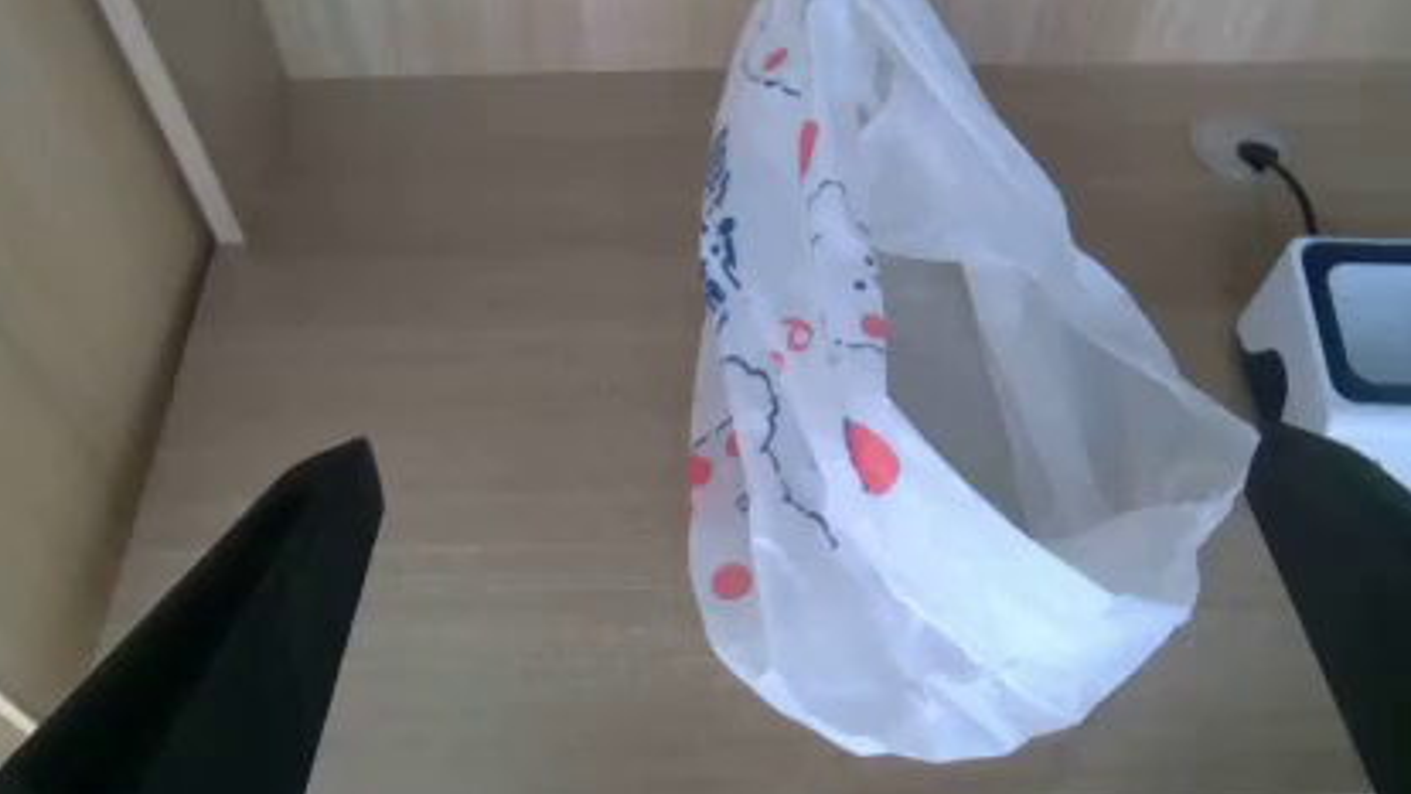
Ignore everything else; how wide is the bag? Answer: 26.3 centimetres
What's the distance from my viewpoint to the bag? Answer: 38.8 centimetres
